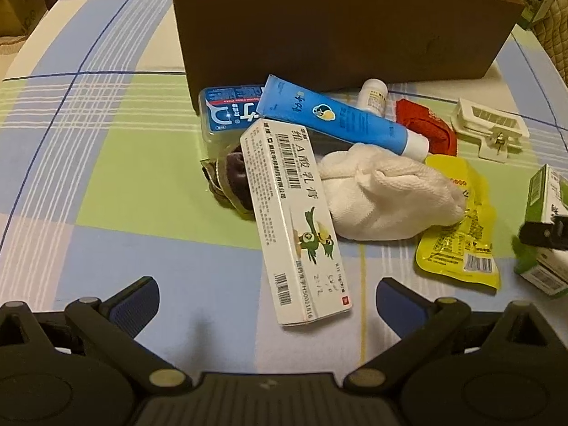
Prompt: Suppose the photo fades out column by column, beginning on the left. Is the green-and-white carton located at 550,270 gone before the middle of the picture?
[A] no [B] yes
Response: A

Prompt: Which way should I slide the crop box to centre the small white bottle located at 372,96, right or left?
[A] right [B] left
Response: A

